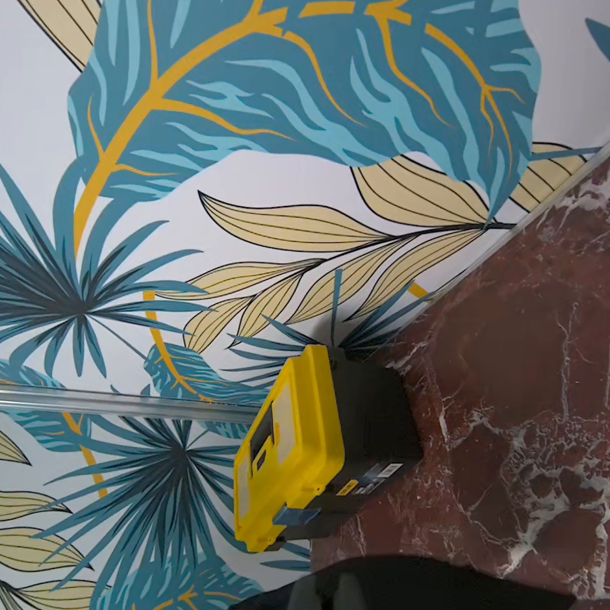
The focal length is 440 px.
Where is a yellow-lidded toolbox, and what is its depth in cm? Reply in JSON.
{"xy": [332, 440], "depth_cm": 53.1}
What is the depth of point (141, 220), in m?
0.497
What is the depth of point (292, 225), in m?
0.514
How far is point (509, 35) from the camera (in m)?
0.343
